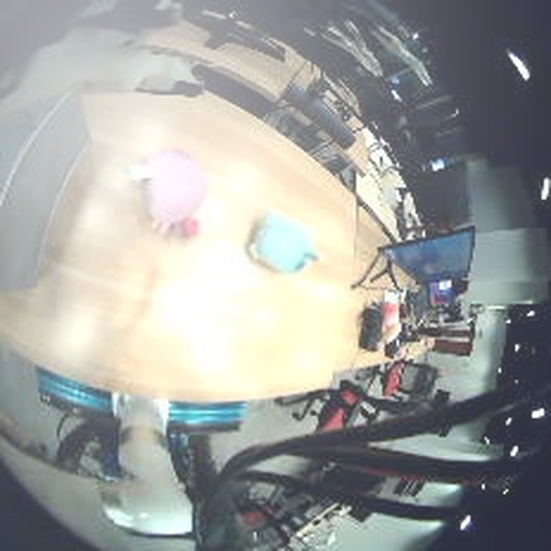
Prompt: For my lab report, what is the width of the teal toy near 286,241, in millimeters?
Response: 148 mm wide.

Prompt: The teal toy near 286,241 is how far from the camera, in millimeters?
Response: About 355 mm.

